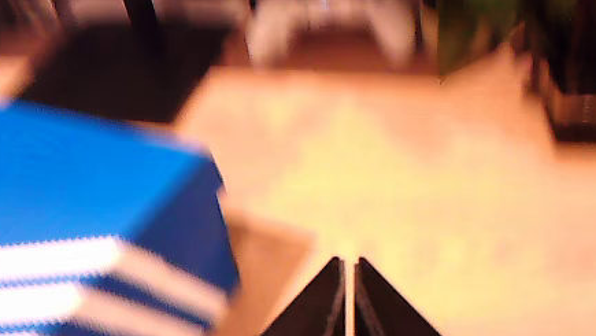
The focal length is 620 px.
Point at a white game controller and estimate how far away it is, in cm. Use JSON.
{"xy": [285, 11], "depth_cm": 58.9}
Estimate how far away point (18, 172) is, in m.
0.327
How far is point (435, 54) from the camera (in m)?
0.561
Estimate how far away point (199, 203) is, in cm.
33.1
